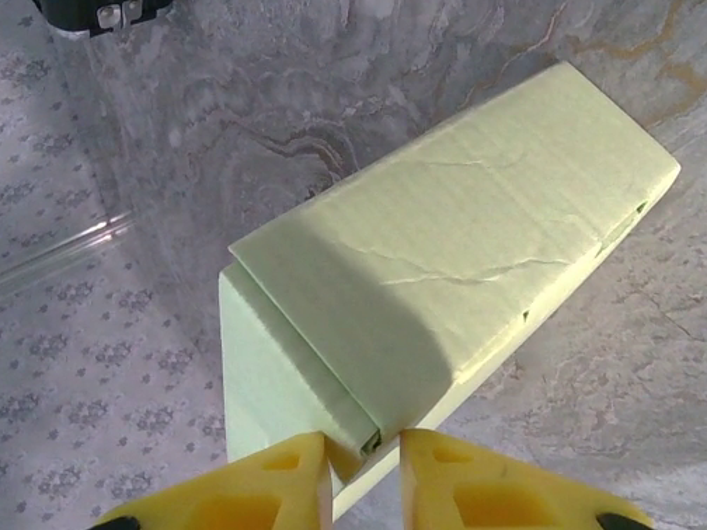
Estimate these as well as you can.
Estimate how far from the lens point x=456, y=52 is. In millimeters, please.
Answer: Its depth is about 162 mm.
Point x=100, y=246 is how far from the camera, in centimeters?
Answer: The camera is 86.3 cm from point x=100, y=246.
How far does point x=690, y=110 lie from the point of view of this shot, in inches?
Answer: Around 4.7 in.
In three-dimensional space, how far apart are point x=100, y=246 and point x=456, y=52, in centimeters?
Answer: It's about 82.2 cm.
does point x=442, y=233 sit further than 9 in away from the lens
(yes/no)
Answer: No.
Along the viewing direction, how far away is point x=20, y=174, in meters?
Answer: 0.688 m.
